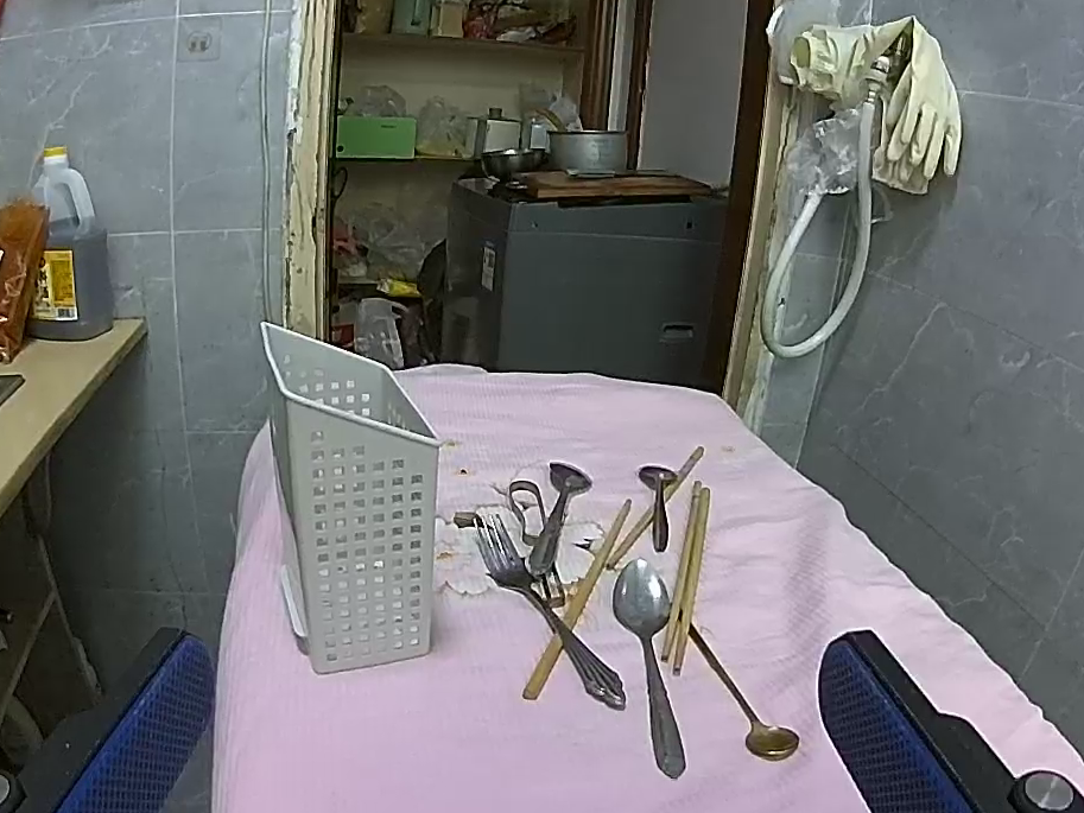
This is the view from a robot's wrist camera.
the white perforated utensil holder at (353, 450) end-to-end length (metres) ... 0.182
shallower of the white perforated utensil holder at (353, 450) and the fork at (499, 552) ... white perforated utensil holder
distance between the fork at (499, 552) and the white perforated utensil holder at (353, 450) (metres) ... 0.200
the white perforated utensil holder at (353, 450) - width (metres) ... 0.075
